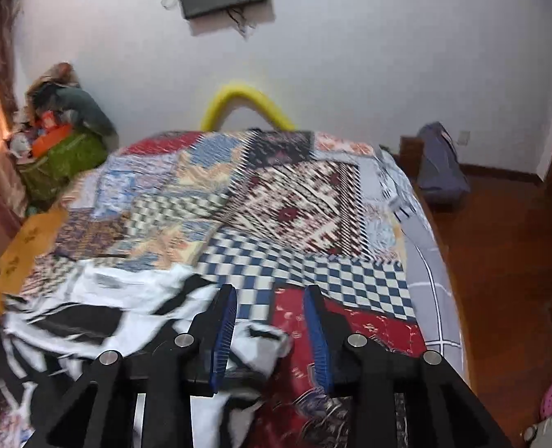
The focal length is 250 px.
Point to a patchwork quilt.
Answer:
(296, 202)

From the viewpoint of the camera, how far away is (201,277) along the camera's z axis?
238 mm

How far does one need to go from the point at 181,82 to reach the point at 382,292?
134.6cm

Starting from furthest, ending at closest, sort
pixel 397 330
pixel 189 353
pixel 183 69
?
1. pixel 183 69
2. pixel 397 330
3. pixel 189 353

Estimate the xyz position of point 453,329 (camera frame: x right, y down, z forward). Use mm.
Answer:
(235, 136, 251)

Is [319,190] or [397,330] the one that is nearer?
[397,330]

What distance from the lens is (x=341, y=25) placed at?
0.861 m

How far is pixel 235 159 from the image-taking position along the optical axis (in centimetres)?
52.6

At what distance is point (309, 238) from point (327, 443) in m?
0.271

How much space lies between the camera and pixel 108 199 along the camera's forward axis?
0.510 meters

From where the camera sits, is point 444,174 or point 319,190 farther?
point 444,174

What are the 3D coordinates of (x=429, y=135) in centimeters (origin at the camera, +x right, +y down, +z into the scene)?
(78.7, -45.8, 106.6)

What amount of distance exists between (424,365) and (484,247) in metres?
1.266

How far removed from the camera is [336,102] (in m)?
1.145

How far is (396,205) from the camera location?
1.351ft

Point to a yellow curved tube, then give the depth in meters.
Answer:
(257, 96), 1.139 meters

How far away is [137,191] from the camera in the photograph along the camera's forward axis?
502mm

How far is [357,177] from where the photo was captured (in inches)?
17.62

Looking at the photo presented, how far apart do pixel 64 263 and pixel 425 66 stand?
1.585 m
